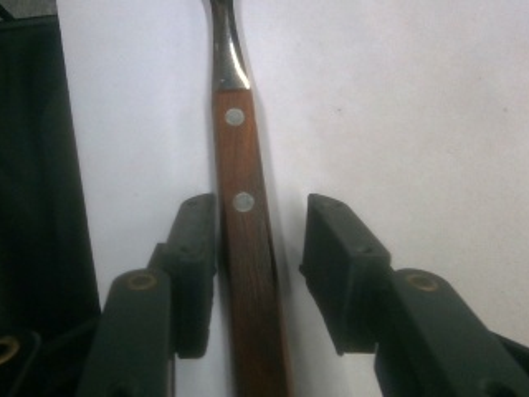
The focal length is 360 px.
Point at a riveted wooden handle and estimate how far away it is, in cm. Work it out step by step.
Location: (260, 351)
Edge pixels: (223, 246), (271, 241)
Apparent size = √((271 − 223)² + (246 − 241)²) = 48 px
Physical size ≈ 1.2 cm
Distance = focal length × physical size ÷ apparent size = 360 × 1.2 ÷ 48 = 9.0 cm
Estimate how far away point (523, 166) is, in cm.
11.6
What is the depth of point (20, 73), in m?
0.195
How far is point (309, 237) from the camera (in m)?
0.089
